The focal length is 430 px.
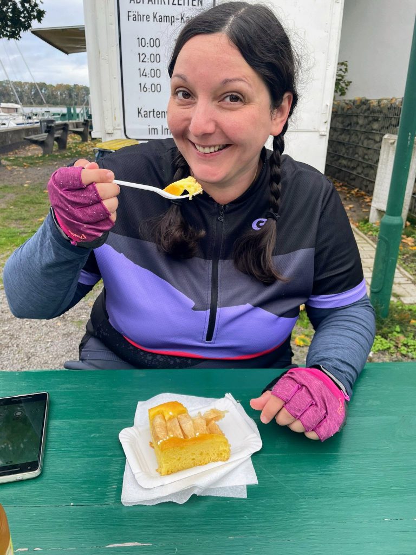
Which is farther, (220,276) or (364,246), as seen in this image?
(364,246)

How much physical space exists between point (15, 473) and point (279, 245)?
3.52ft

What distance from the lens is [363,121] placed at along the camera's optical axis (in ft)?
27.8

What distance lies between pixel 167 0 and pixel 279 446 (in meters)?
3.58

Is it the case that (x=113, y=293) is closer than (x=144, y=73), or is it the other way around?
(x=113, y=293)

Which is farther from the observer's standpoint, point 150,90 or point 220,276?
point 150,90

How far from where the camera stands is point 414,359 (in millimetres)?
3316

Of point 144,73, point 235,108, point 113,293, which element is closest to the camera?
point 235,108

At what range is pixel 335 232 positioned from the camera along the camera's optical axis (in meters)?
1.60

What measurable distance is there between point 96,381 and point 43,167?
37.5 ft

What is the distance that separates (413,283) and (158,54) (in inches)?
134

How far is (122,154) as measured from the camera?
5.42 ft

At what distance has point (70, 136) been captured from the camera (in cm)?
2144

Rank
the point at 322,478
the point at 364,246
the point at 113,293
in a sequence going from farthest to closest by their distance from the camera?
the point at 364,246, the point at 113,293, the point at 322,478

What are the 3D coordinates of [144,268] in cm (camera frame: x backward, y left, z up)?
(-154, 23, 3)

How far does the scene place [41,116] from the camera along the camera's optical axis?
26.6 meters

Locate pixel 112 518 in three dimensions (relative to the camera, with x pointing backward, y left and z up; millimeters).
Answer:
(-918, 202, -511)

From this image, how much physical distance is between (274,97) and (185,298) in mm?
730

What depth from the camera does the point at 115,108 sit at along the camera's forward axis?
4254 mm

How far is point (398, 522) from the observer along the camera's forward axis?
935 millimetres

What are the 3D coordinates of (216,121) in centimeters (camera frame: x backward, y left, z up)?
(-132, -3, 48)

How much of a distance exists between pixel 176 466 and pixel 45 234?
0.74 meters

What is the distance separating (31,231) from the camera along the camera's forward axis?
611cm
